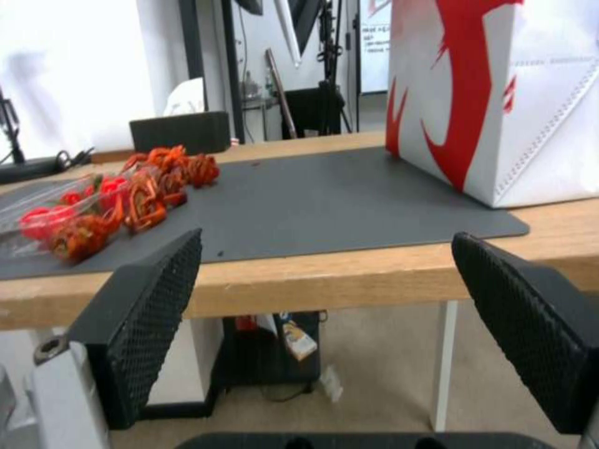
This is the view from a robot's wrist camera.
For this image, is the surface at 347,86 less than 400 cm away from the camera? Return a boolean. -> True
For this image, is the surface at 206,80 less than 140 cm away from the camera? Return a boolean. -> True
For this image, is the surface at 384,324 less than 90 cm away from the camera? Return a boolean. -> False
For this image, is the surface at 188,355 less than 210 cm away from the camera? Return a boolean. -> True
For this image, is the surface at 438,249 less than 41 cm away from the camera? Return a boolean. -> True
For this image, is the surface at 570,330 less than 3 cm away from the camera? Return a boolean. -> False
